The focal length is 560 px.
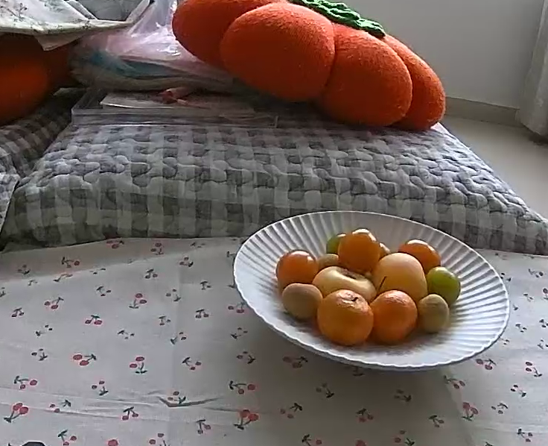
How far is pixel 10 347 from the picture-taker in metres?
0.378

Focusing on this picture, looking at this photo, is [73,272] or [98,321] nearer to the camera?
[98,321]

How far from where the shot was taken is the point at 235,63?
0.613 meters

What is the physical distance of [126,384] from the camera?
356 millimetres

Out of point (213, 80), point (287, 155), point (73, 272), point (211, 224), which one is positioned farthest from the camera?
point (213, 80)

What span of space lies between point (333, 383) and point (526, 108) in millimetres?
2386

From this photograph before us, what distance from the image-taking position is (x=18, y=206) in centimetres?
49.9

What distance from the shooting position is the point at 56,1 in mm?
681

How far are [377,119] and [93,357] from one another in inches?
16.76

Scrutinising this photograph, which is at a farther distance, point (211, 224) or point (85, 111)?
point (85, 111)

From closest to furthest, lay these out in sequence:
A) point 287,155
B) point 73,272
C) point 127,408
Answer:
point 127,408, point 73,272, point 287,155

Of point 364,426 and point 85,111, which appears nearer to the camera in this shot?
point 364,426

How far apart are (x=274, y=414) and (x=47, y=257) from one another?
0.900 feet

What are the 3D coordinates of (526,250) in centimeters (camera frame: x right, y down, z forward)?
(27.4, 2.1, 56.2)

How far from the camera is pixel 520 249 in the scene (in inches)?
22.08

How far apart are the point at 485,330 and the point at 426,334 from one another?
4.6 centimetres

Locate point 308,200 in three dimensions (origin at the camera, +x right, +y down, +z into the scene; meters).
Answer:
(0.033, -0.022, 0.539)

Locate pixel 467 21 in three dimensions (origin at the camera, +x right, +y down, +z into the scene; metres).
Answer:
(0.881, -0.947, 2.327)

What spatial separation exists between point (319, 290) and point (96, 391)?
0.565ft

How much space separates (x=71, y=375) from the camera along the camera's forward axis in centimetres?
35.8

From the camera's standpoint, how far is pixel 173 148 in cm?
55.9

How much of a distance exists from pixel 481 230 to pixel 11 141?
0.537 meters

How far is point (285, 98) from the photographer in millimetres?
627
